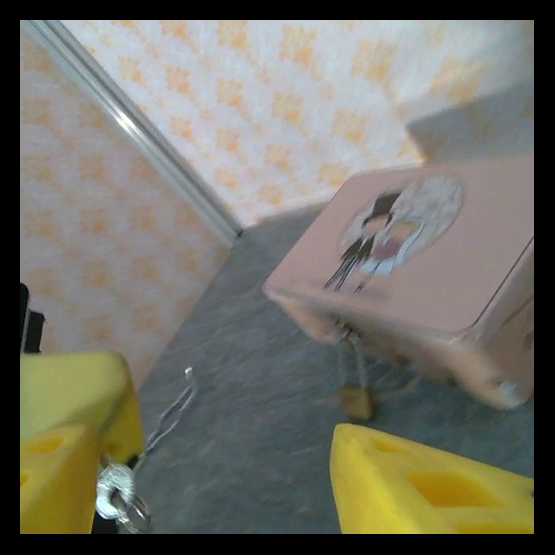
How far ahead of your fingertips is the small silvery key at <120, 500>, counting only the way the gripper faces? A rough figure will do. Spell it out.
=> Three centimetres
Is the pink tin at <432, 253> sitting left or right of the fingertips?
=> Right
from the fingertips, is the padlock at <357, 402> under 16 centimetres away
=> Nope
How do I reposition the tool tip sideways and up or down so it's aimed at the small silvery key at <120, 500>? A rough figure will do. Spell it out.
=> Three centimetres to the left, then six centimetres down
